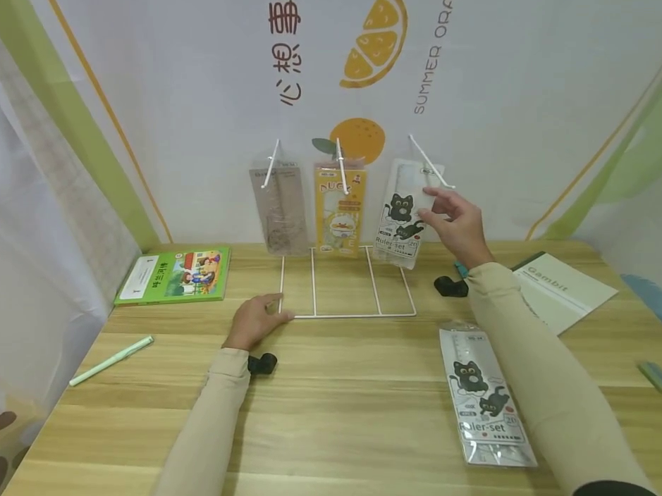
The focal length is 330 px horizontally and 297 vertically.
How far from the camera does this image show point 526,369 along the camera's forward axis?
15.35 inches

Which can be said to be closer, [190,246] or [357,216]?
[357,216]

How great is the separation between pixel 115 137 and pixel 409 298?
1.984ft

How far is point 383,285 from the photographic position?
2.247 feet

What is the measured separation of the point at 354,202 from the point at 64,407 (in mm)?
585

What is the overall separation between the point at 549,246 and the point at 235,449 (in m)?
0.75

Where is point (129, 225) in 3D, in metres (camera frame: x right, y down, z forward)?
(-0.425, -0.053, 0.653)

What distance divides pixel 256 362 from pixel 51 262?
0.37 meters

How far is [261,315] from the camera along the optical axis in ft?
1.78

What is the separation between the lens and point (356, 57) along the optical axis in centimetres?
47.7

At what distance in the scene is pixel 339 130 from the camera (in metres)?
0.57

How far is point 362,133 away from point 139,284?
1.804 feet

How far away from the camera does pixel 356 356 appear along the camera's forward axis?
0.56 metres

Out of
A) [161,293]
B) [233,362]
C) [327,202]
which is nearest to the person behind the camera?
[233,362]

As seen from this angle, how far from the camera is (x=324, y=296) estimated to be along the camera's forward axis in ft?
2.20

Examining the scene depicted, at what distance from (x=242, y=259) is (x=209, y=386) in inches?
14.03

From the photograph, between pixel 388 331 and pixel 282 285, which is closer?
pixel 388 331

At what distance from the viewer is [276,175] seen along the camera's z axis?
531 mm

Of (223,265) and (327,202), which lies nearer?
(327,202)

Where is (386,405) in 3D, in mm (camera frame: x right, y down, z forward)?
(81, 261, 504)

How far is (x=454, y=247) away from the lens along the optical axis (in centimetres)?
51.4

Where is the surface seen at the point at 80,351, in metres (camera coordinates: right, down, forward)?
(-0.479, 0.221, 0.583)

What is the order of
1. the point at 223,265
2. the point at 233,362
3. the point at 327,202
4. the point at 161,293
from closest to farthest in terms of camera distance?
the point at 233,362 < the point at 327,202 < the point at 161,293 < the point at 223,265
